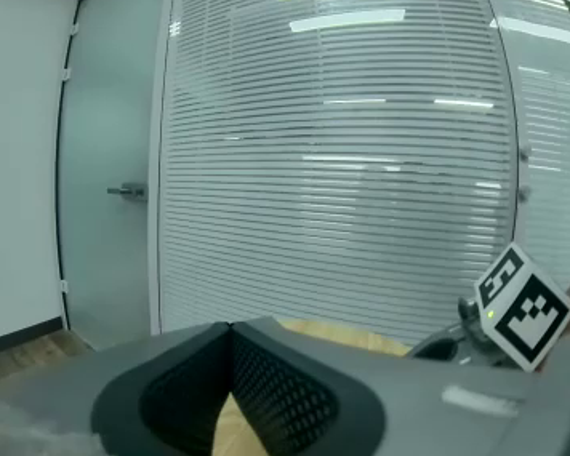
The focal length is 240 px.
(1) Depth of the spot at [72, 63] from the viewer? Reply in plain English.
Solution: 84.3 centimeters or so.
(2) Depth of the spot at [253, 167] from the viewer? Reply in plain English.
Solution: 68.7 centimeters or so.
(3) Depth of the spot at [74, 268] from the viewer? Reply in plain English.
Solution: 105.5 centimeters or so.
(4) Depth of the spot at [245, 71] from the viewer? Reply in plain English.
Solution: 64.3 centimeters or so.
(5) Depth of the spot at [103, 184] from the viewer? Reply in plain English.
Solution: 87.6 centimeters or so.
(6) Depth of the spot at [253, 284] from the viewer? Reply in plain English.
Solution: 74.0 centimeters or so.
